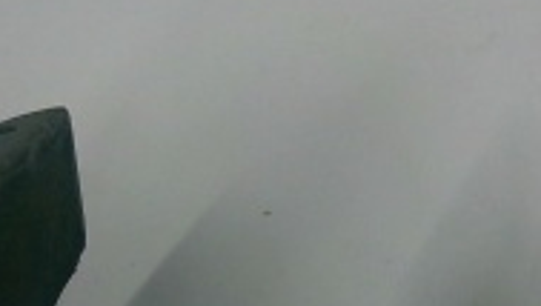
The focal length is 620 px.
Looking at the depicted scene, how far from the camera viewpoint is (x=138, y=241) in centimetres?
11.8

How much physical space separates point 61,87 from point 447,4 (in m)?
0.091

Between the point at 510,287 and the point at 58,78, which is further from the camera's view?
the point at 58,78

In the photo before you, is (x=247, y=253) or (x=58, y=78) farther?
(x=58, y=78)

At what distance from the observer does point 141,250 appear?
11.7 centimetres

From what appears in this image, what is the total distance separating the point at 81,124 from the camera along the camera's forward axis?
0.432 feet

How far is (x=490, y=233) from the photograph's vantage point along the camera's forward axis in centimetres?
11.8

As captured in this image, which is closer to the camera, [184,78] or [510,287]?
[510,287]

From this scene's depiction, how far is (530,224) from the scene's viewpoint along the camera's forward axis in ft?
0.387

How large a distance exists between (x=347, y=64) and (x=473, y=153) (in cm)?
3.4

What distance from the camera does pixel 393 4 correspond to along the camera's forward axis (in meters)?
0.149

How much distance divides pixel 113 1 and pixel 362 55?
61mm

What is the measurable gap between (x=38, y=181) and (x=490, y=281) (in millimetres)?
80

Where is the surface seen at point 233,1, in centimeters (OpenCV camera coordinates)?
(-0.9, -3.6, 15.0)

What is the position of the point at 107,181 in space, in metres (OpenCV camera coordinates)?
(-0.032, 0.006, 0.124)

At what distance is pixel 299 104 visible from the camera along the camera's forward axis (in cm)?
13.4

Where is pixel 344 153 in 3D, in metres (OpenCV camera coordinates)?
(0.015, 0.000, 0.127)

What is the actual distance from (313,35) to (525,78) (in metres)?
0.048

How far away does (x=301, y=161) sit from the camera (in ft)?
0.414

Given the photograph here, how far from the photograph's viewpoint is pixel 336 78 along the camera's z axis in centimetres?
13.7

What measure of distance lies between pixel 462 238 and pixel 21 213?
0.259 feet
